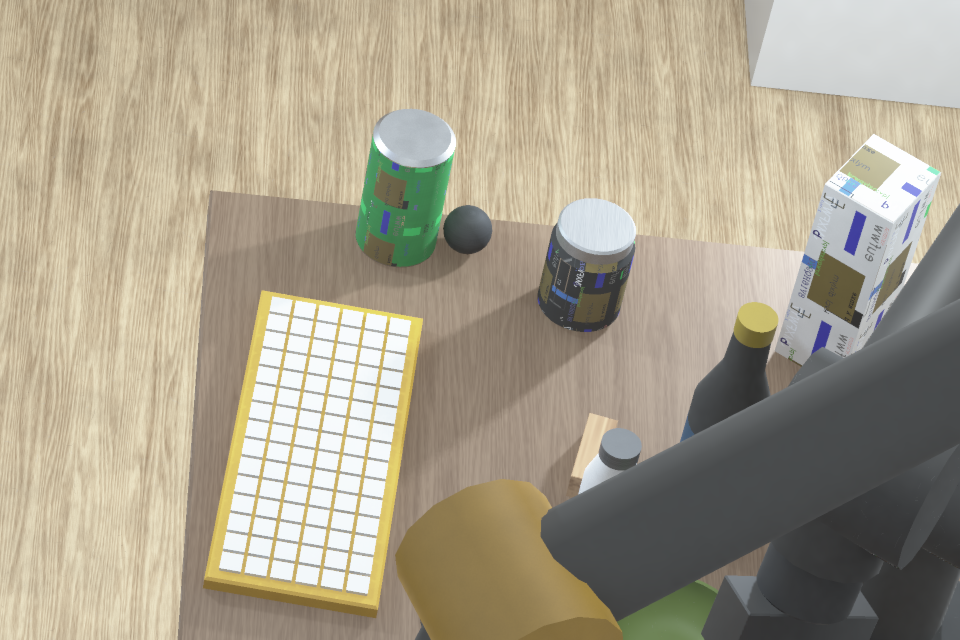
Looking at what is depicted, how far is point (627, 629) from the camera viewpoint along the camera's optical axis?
2.779 meters

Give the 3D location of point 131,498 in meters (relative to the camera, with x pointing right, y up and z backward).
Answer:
(-0.339, -0.173, -3.622)

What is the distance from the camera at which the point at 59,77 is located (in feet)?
13.151

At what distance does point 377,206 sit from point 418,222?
0.115 feet

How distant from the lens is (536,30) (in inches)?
164.29

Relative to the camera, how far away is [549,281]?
296.6 centimetres

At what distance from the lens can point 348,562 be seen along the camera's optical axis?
2774 millimetres

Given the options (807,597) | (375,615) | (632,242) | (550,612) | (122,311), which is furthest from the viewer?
(122,311)

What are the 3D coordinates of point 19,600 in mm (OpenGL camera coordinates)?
(-435, -265, -3517)

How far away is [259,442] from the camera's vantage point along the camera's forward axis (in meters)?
2.837

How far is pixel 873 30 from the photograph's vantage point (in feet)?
13.441

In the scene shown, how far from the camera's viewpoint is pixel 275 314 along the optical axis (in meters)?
2.935

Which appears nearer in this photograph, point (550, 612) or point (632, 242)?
point (550, 612)

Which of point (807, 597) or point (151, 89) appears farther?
point (151, 89)

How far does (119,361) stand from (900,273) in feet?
3.448

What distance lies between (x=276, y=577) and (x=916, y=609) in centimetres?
47.1

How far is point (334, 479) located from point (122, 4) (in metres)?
1.391
